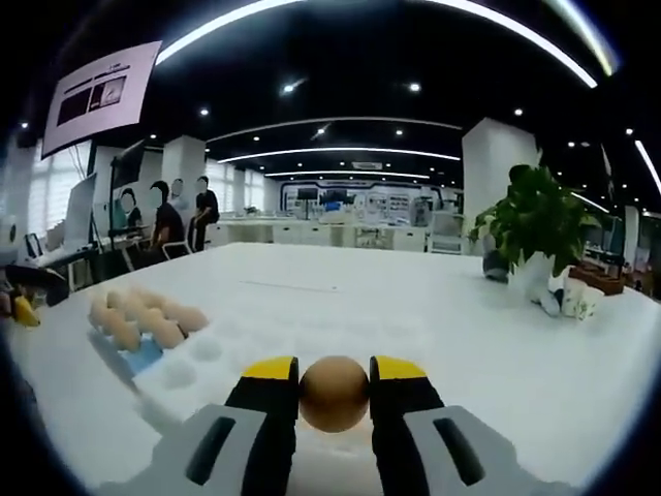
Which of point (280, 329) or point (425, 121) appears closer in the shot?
point (280, 329)

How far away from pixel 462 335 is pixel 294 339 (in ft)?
0.845

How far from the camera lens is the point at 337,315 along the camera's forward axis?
37.2 cm

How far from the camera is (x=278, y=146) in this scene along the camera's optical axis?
16.054ft

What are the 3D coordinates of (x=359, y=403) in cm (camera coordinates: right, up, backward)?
(1.2, -7.1, -8.7)

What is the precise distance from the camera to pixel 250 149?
16.324ft

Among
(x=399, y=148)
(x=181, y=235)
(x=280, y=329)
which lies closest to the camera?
(x=280, y=329)

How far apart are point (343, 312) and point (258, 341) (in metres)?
0.184

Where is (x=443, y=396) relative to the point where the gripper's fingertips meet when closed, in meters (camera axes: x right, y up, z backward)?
(0.104, -0.093, -0.046)

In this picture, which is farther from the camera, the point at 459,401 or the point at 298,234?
the point at 298,234

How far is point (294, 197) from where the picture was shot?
559.9cm

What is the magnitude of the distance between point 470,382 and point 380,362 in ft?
0.615

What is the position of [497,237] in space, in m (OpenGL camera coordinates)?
(0.436, 0.051, -0.463)

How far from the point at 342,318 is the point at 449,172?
5944mm

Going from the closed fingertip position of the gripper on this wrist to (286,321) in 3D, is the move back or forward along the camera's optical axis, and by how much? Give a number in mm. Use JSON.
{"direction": "forward", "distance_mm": 160}

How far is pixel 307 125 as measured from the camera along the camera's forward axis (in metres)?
3.935

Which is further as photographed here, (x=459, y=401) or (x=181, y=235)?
(x=181, y=235)

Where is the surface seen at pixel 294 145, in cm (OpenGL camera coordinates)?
(-97.0, 274.3, -484.0)

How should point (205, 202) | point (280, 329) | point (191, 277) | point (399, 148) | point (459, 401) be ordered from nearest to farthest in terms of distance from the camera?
point (459, 401)
point (280, 329)
point (191, 277)
point (205, 202)
point (399, 148)

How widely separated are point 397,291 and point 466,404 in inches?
13.34

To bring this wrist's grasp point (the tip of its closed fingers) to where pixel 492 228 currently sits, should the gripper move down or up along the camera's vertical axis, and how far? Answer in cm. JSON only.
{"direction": "up", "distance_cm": 13.1}

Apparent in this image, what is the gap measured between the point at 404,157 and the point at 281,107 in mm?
3287

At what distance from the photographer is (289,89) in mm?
2203

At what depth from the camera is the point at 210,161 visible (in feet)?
16.135

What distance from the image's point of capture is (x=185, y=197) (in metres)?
3.263

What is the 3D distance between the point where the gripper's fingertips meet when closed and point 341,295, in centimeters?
34.0

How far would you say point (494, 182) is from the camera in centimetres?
238.5
